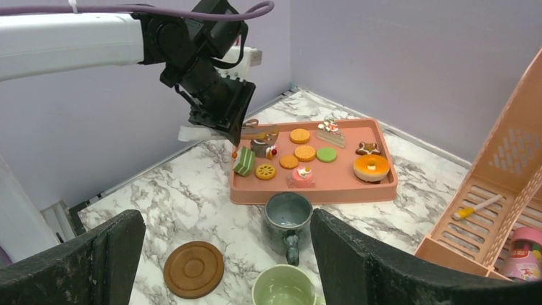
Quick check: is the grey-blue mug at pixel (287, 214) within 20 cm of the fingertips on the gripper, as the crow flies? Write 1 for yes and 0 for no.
0

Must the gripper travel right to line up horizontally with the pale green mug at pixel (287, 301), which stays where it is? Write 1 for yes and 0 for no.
1

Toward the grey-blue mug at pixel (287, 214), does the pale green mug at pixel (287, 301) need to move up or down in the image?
up

